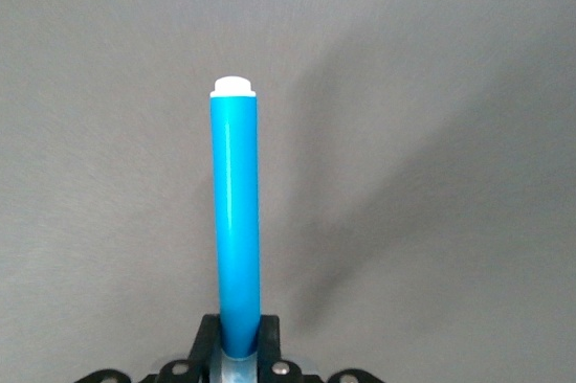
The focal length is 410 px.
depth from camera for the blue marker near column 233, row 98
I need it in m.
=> 0.130 m
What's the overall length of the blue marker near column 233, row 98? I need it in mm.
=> 101 mm
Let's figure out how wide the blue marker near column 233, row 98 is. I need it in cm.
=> 1.4 cm
